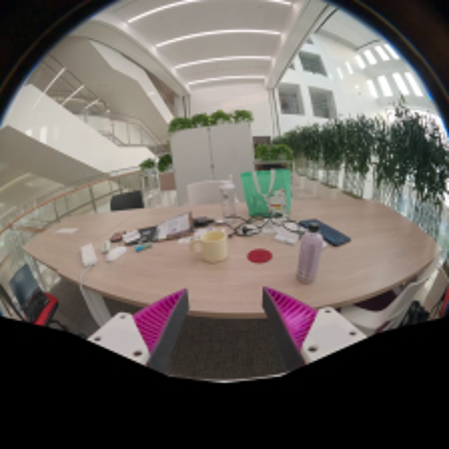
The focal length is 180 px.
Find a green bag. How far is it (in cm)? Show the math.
Location: (265, 191)
Edges: (245, 192), (289, 192)
Span in pixels = 289 − 245 = 44 px
Actual span ≈ 24.9 cm
Distance = focal length × actual span ÷ span in pixels = 180 × 24.9 ÷ 44 = 101.9 cm
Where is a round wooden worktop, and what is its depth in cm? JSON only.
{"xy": [351, 271], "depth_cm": 44.8}
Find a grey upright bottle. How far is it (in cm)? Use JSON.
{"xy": [309, 255], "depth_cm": 41.8}
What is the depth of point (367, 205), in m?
1.067
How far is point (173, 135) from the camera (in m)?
3.004
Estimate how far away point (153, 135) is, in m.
6.056
